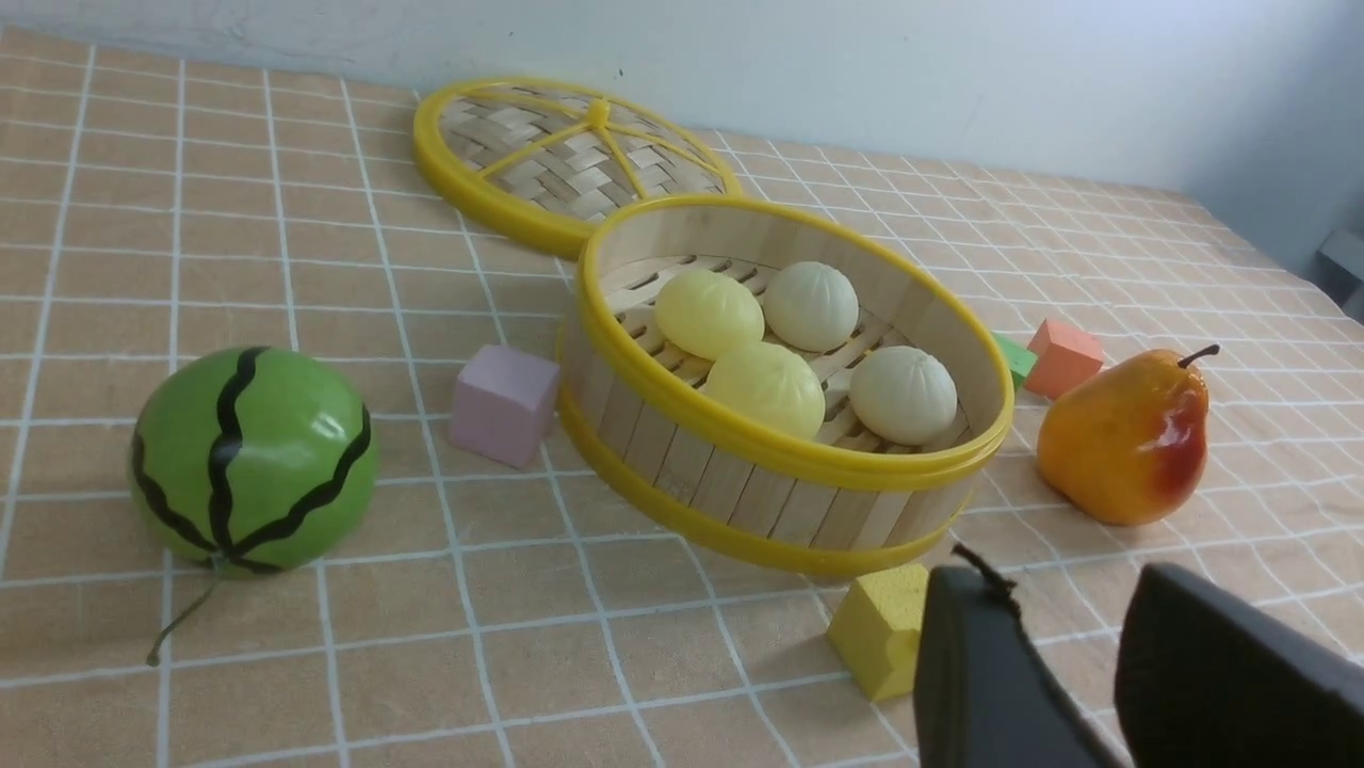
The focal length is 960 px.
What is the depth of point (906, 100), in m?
0.833
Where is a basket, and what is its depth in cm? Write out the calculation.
Position in the image: (835, 505)
Edges: (575, 284), (971, 489)
Size in the image = sqrt((971 - 575)^2 + (489 - 284)^2) = 446 px
Actual size ≈ 19.6 cm
Depth = focal length * actual size / size in the image = 960 * 19.6 / 446 = 42.2 cm
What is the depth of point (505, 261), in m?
0.540
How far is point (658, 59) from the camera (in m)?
0.731
